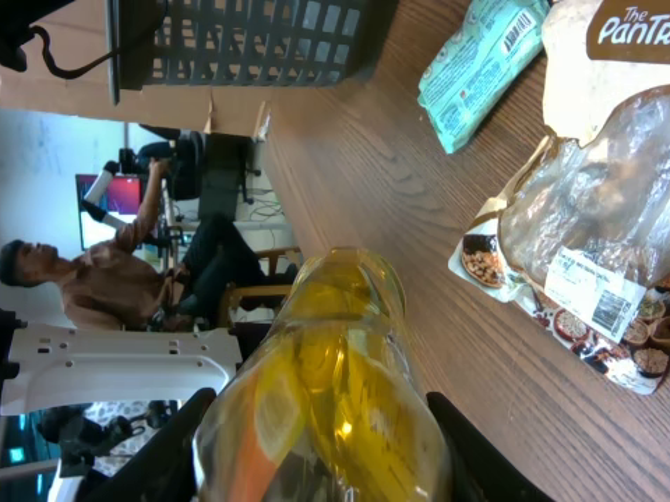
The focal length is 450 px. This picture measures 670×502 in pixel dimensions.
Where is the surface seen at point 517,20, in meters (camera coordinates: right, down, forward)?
(0.126, -0.160, 0.312)

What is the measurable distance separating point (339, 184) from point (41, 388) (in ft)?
1.347

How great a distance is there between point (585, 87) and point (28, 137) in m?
4.882

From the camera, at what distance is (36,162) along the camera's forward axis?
159.27 inches

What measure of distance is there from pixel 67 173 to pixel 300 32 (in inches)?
174.76

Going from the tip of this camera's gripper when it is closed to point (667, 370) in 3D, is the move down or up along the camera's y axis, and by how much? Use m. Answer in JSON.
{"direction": "down", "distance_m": 0.031}

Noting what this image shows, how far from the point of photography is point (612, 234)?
0.238 metres

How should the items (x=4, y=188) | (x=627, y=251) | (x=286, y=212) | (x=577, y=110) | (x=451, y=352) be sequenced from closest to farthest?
(x=627, y=251)
(x=577, y=110)
(x=451, y=352)
(x=286, y=212)
(x=4, y=188)

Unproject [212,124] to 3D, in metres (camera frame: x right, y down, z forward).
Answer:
(-0.251, -0.260, 0.925)

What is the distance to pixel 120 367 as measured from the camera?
0.400 meters

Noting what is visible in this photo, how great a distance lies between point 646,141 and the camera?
0.737 feet

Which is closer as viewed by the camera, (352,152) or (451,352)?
(451,352)

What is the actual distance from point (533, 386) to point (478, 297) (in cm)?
8.2

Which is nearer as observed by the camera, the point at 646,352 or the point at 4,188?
the point at 646,352

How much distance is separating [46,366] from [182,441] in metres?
0.370

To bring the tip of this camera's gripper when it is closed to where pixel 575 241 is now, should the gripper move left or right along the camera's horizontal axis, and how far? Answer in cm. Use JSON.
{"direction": "right", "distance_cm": 13.7}

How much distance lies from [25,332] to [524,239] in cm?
39.7

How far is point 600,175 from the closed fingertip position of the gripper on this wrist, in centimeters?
22.6

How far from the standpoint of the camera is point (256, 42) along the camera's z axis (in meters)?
0.453

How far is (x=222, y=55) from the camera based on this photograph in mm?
450

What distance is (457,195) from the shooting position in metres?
0.401

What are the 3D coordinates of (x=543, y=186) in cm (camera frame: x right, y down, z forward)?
(13.0, -4.1, 28.2)

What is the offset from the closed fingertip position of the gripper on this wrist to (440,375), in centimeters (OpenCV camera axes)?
(9.9, 8.3, 32.9)

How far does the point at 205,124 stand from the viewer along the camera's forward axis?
91.9 centimetres

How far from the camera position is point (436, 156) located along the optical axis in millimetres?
428

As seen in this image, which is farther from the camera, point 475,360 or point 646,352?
point 475,360

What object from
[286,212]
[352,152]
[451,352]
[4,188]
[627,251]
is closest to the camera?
[627,251]
